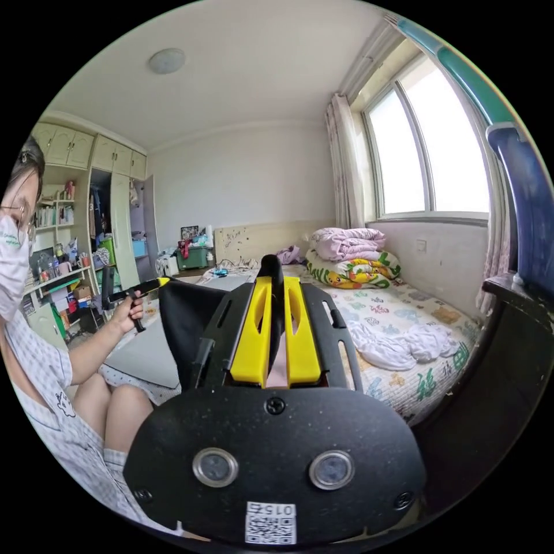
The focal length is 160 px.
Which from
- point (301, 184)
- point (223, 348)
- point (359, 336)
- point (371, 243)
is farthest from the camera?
point (301, 184)

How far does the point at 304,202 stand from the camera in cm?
256.0

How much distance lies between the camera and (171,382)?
44.6 cm

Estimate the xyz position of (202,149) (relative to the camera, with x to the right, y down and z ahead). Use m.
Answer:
(-1.382, -2.437, 2.218)

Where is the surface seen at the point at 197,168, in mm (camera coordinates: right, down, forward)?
(-1455, -2044, 2325)

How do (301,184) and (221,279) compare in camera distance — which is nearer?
(221,279)

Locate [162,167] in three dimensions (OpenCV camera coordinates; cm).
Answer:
(-228.7, -225.5, 225.9)

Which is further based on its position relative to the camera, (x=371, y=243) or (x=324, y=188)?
(x=324, y=188)

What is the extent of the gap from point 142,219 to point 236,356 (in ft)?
12.91

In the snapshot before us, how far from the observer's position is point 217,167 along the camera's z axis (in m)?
2.34

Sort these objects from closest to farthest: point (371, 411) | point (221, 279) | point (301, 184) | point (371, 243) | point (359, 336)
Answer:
point (371, 411), point (359, 336), point (371, 243), point (221, 279), point (301, 184)

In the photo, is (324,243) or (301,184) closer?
(324,243)

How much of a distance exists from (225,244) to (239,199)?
82.5 cm

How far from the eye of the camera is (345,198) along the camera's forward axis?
2045 millimetres

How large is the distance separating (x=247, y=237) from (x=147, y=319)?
2.08m

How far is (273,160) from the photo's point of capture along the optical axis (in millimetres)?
2327

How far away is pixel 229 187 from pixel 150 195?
66.85 inches

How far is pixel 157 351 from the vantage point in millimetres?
593

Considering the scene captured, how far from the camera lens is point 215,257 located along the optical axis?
2.69 meters

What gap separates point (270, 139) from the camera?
7.245 feet

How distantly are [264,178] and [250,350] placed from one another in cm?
296.4

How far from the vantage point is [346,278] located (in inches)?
50.78

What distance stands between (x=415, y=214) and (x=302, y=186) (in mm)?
1880
